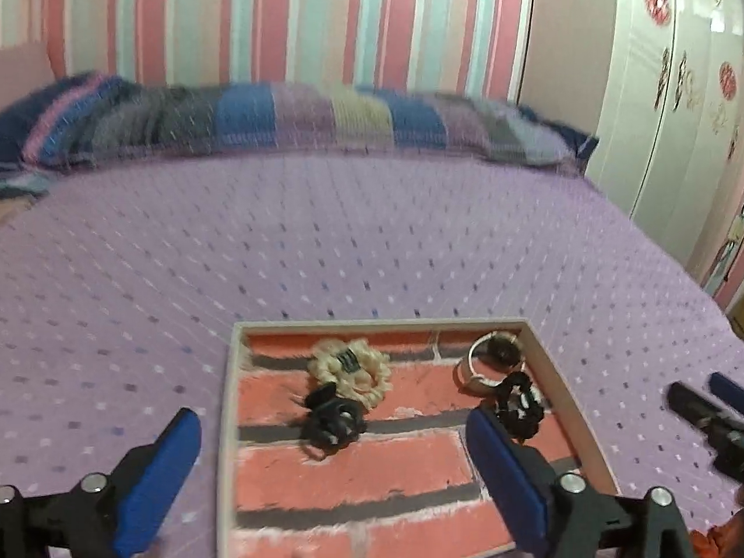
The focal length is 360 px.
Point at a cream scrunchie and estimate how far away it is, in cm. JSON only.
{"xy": [367, 384], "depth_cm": 32.5}
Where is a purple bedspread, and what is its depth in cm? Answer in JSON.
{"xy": [95, 313], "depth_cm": 39.3}
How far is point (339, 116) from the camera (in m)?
0.890
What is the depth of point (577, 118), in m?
1.017
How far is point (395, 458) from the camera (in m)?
0.282
